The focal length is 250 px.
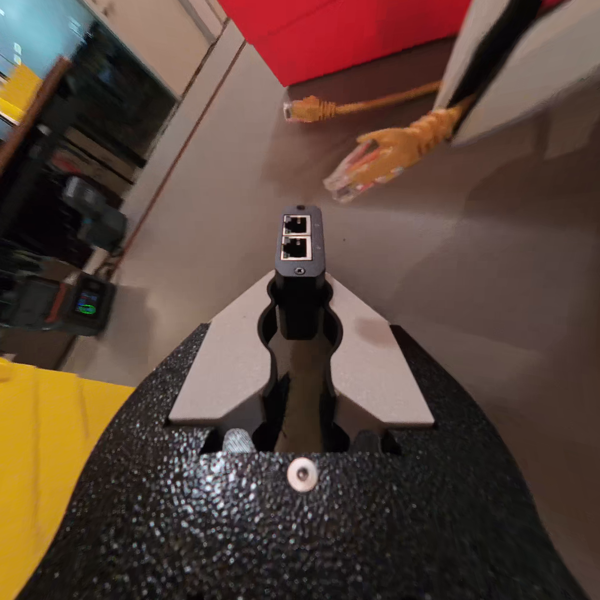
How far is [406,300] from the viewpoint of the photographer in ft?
0.44

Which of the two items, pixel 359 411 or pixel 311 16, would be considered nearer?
pixel 359 411

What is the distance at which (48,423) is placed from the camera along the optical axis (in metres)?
0.15

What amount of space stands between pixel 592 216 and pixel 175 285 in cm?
31.4

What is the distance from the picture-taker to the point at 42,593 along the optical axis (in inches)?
1.54

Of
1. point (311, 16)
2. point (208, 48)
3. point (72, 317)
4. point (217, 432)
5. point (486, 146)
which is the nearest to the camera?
point (217, 432)

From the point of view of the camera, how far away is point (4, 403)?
145 millimetres

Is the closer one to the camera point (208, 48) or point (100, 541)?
point (100, 541)

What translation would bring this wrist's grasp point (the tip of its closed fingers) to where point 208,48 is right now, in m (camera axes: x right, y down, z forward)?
(-1.237, -3.390, 3.253)

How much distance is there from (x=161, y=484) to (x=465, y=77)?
12.6cm

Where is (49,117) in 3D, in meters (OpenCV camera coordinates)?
(-1.138, -0.826, 1.142)

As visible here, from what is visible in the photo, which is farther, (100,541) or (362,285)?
(362,285)

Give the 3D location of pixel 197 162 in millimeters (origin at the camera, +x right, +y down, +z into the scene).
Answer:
(-152, -204, 373)

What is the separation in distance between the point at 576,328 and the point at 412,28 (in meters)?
0.23

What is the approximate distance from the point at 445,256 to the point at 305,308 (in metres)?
0.08

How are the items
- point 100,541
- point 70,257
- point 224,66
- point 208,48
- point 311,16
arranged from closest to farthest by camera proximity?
point 100,541
point 311,16
point 224,66
point 70,257
point 208,48

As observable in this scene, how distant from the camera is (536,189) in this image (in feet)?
0.39

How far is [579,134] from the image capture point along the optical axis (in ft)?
0.38

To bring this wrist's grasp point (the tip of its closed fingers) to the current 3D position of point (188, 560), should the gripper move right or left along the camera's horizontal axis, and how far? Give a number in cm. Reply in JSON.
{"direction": "left", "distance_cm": 1.8}

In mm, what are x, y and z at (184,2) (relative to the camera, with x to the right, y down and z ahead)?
(-1403, -3621, 3059)

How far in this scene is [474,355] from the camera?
0.11m

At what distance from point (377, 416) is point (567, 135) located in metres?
0.16

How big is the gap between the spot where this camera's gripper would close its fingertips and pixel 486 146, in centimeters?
12.4

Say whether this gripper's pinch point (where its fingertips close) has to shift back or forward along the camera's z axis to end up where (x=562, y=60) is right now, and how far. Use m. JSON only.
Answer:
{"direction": "back", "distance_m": 0.095}

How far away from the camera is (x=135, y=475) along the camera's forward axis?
2.08 inches

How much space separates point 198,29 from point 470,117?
16.119ft

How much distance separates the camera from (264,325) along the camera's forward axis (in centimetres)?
10.0
